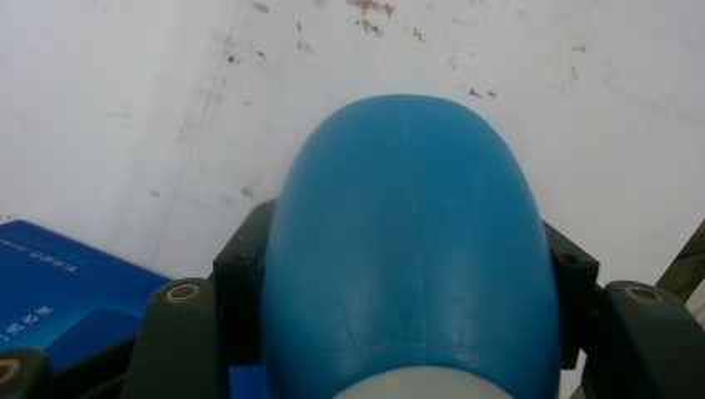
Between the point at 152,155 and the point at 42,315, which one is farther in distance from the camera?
the point at 152,155

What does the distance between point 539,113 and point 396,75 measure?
0.287ft

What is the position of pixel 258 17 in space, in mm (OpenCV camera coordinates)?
(-52, -102, 199)

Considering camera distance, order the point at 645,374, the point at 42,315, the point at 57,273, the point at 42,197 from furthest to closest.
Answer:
the point at 42,197, the point at 57,273, the point at 42,315, the point at 645,374

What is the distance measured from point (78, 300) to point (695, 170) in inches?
13.99

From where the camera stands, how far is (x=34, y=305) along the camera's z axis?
0.17 metres

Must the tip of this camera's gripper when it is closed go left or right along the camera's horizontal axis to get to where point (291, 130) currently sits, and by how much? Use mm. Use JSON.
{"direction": "left", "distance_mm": 45}

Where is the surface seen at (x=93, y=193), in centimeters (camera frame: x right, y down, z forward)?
(-16.1, -0.4, 22.3)

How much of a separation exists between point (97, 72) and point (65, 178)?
6.9cm

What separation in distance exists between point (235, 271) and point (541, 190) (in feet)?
0.67

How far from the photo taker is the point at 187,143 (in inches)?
8.45

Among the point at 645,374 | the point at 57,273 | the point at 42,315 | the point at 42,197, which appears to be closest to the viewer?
the point at 645,374

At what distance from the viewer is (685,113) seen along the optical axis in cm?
20.9

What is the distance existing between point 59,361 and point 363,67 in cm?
20.0

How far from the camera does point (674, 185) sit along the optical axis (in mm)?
217

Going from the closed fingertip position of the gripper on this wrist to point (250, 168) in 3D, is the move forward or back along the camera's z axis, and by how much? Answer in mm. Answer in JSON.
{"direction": "forward", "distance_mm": 105}

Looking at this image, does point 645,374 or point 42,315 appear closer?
point 645,374

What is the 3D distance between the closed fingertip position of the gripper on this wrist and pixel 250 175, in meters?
0.13

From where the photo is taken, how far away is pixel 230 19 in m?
0.20

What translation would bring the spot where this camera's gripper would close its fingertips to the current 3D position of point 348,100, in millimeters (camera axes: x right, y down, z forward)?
(-12, -65, 96)

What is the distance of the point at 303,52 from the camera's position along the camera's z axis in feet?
0.67

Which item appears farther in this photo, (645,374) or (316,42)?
(316,42)

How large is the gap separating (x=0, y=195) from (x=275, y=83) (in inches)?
7.39

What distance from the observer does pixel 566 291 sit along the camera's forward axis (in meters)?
0.08

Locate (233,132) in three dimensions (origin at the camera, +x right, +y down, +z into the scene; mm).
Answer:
(-70, -40, 213)

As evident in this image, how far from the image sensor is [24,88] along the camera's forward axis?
209 mm

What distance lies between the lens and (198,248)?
0.754 ft
